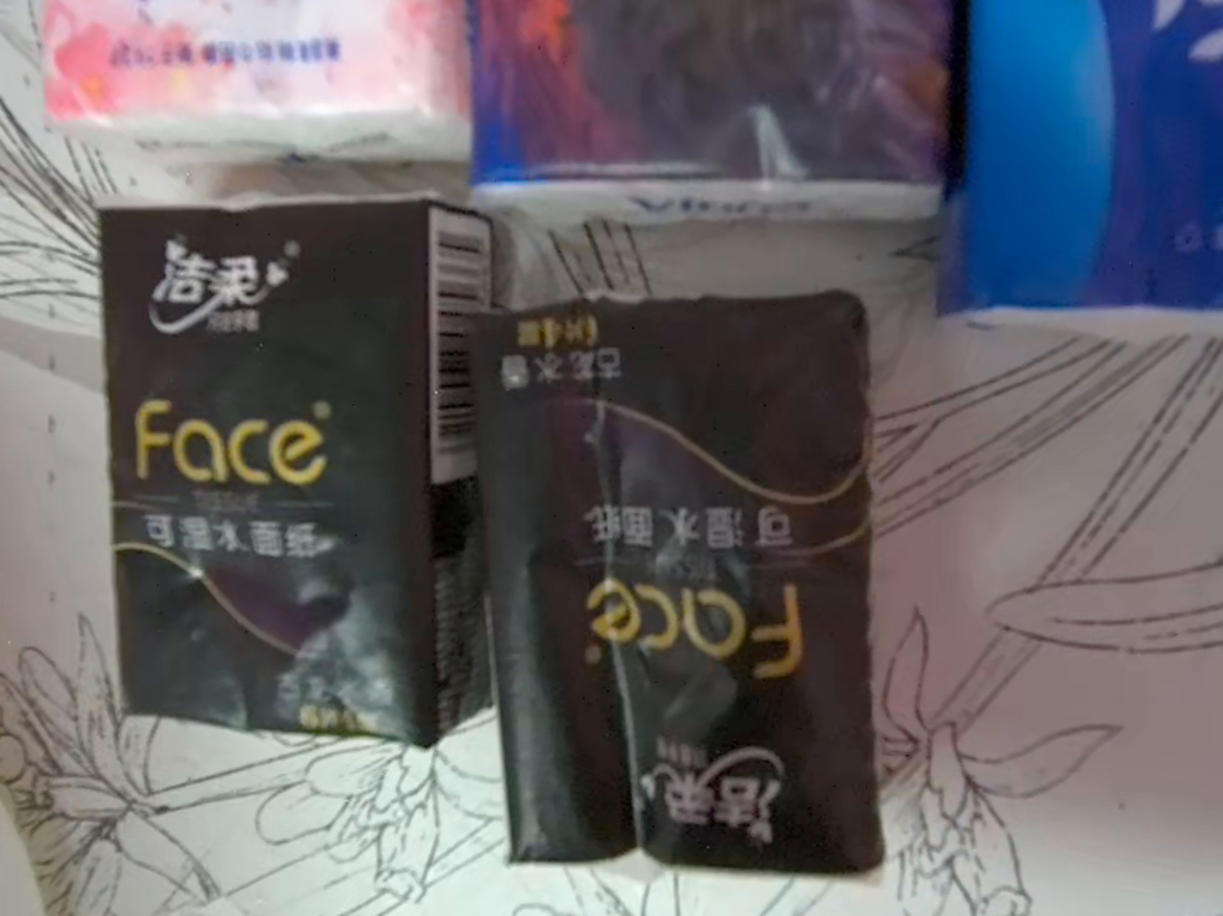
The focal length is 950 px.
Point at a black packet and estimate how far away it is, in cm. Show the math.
Position in the image: (672, 423)
Edge pixels: (668, 301), (687, 863)
Span in the image = √((687 - 668)² + (863 - 301)²) = 562 px
Actual span ≈ 6.0 cm
Depth = focal length × actual span / span in the image = 950 × 6.0 / 562 = 10.1 cm
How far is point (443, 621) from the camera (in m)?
0.117
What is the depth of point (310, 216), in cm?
11.4
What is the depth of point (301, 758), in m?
0.145
